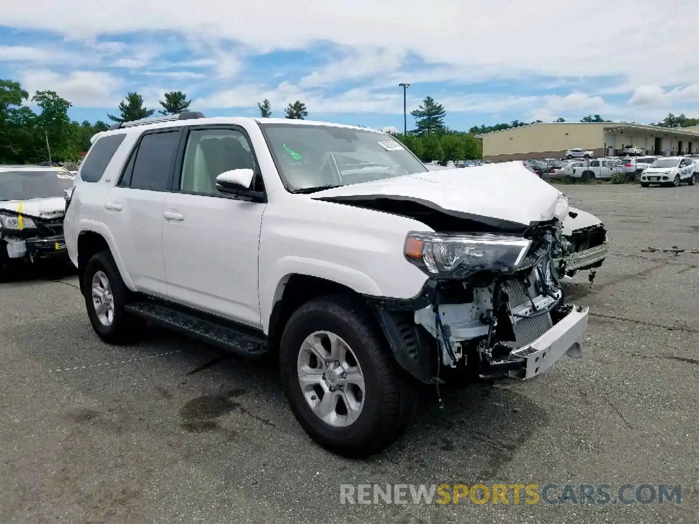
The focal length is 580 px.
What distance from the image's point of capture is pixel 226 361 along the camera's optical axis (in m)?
4.99

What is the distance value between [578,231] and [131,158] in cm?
456

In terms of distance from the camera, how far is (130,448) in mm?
3508

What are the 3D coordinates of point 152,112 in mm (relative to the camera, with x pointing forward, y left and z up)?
(73688, 24995, 18906)

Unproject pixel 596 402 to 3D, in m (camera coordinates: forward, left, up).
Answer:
(3.98, -1.69, -0.96)

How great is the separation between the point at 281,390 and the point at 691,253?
26.5 ft

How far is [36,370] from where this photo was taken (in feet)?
16.1

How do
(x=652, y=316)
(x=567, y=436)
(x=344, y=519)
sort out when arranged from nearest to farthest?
(x=344, y=519), (x=567, y=436), (x=652, y=316)

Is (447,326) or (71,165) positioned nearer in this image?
(447,326)

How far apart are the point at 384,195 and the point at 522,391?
1940mm

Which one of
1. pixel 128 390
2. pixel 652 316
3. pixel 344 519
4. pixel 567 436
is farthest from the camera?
pixel 652 316

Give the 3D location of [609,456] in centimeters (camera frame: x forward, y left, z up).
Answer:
(328, -147, -110)

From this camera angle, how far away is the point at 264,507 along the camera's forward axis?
2.89 meters

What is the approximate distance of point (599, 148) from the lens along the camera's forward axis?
64750 mm

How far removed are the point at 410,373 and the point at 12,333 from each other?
4.93 m

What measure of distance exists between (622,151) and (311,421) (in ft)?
230

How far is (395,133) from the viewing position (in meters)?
6.00

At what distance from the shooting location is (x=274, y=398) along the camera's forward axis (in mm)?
4188

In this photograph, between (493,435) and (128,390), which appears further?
(128,390)

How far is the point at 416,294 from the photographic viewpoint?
9.42 ft

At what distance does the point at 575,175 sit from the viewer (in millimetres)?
40594

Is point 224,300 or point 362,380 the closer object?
point 362,380

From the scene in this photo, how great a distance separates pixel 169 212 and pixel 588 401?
334cm
